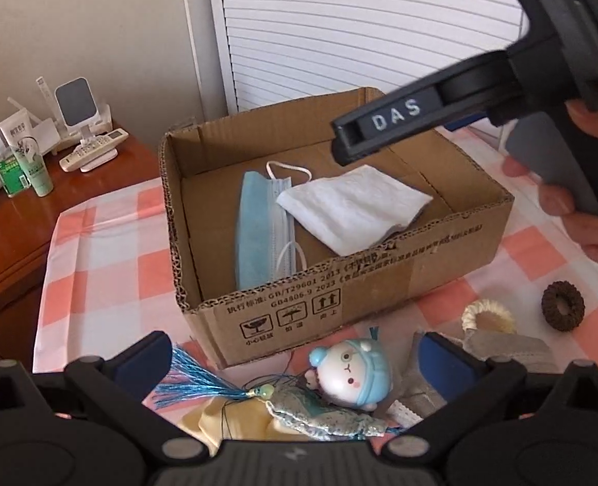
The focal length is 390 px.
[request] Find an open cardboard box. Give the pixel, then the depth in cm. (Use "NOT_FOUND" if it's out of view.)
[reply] (350, 278), 25 cm
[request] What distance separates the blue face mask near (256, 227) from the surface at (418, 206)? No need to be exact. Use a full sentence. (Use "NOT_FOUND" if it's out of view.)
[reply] The distance of the blue face mask near (256, 227) from the surface at (418, 206) is about 15 cm.
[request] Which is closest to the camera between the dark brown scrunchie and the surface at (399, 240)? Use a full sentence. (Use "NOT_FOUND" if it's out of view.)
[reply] Of the surface at (399, 240) and the dark brown scrunchie, the one nearer the lens is the surface at (399, 240).
